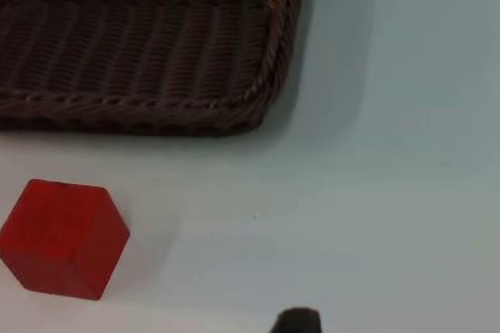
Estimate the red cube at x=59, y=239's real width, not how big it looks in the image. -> Around 0.065 meters, I'd say.
